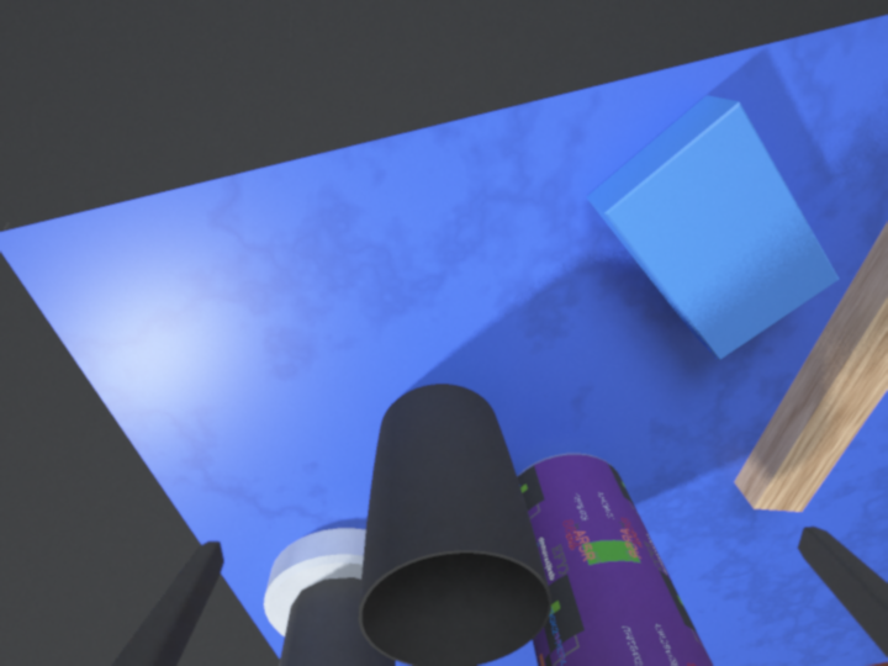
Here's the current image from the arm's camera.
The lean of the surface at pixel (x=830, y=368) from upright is 0 degrees.
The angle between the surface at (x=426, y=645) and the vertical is 0 degrees.
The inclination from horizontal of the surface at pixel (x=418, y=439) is 87 degrees.
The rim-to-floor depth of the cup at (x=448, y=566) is 0.09 m.
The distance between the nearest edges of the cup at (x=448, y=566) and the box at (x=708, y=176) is 0.09 m.
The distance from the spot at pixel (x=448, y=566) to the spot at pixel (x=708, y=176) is 0.19 m.
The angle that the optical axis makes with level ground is 60 degrees.
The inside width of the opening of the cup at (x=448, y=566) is 0.06 m.
